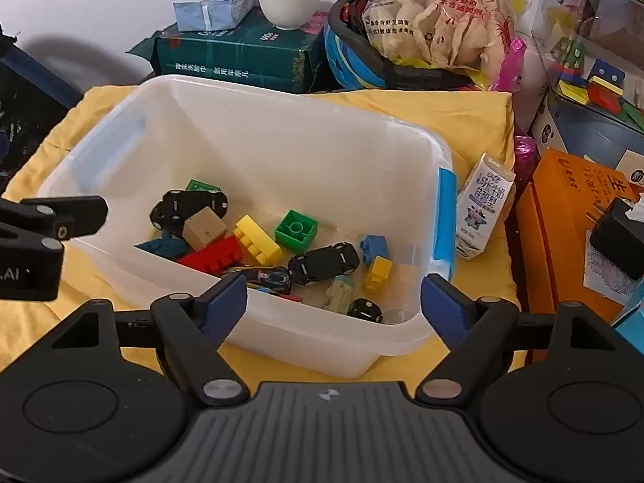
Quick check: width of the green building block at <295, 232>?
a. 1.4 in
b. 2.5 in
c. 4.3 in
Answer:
a. 1.4 in
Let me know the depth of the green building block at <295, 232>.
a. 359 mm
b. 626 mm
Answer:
a. 359 mm
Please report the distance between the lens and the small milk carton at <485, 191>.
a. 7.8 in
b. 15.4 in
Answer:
b. 15.4 in
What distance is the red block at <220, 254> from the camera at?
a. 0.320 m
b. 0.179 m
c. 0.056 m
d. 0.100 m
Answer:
a. 0.320 m
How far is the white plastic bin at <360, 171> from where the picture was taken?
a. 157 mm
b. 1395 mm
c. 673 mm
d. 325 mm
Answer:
d. 325 mm
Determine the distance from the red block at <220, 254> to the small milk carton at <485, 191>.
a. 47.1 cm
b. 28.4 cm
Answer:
b. 28.4 cm
